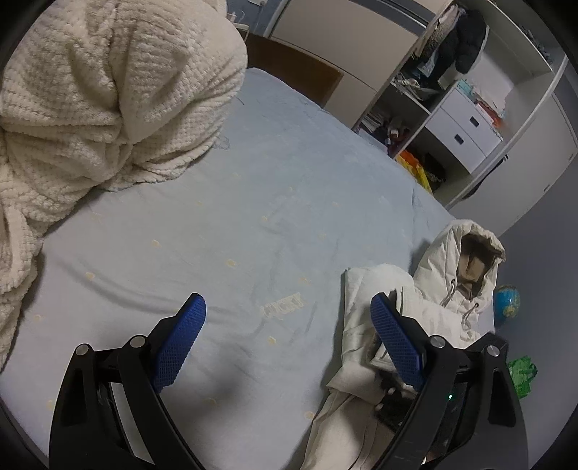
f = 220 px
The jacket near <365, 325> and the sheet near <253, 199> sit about 28.4 cm from each other.
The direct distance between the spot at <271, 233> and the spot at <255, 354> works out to 19.8 cm.
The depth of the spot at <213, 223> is 33.5 cm.
